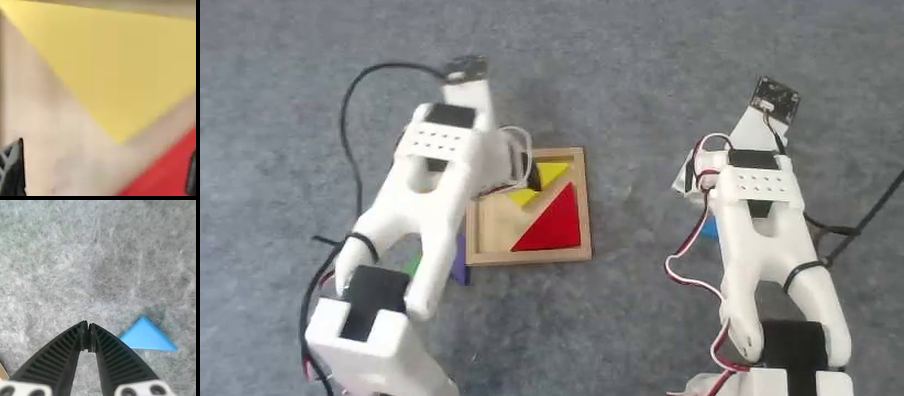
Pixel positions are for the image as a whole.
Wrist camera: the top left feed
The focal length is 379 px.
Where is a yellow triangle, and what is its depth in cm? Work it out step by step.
Position in the image: (131, 60)
Endpoints: (118, 142), (132, 12)
Size in pixels = √((132 − 118)² + (142 − 12)²) = 131 px
Real size ≈ 5.0 cm
Depth = focal length × real size ÷ size in pixels = 379 × 5.0 ÷ 131 = 14.5 cm
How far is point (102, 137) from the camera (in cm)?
15.1
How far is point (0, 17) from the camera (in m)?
0.134
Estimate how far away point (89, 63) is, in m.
0.137
